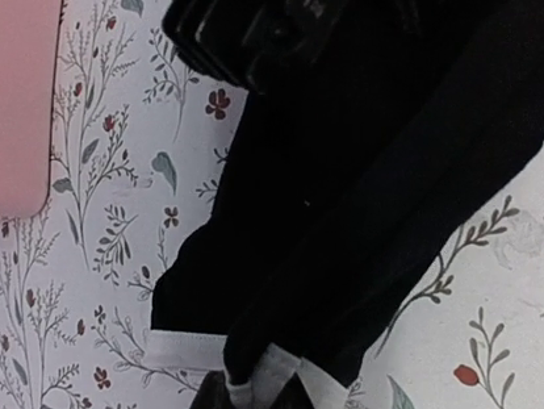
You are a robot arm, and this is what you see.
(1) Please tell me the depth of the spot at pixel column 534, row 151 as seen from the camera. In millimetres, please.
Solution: 154 millimetres
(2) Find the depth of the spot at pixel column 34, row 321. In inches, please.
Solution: 12.7 inches
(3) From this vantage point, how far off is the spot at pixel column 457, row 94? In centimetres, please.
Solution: 15.7 centimetres
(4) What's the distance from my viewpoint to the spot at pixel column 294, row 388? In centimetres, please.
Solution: 8.6 centimetres
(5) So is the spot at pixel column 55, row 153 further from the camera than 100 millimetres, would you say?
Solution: yes
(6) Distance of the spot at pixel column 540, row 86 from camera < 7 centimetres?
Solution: no
